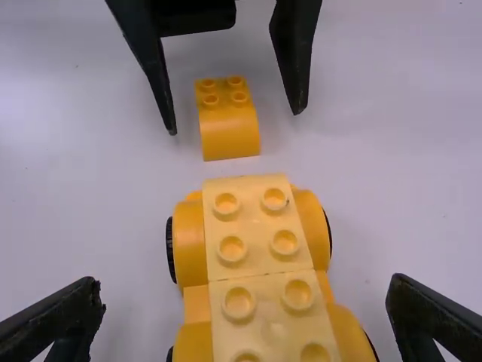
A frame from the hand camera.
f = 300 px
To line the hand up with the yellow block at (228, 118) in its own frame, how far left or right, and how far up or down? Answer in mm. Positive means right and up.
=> (-8, 35)
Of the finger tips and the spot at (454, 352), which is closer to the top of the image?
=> the finger tips
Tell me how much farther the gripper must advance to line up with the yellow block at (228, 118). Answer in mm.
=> 89
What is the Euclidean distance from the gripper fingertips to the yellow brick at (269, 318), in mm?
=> 18
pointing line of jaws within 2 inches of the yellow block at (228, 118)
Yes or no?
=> yes
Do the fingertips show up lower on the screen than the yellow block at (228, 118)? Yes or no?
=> yes
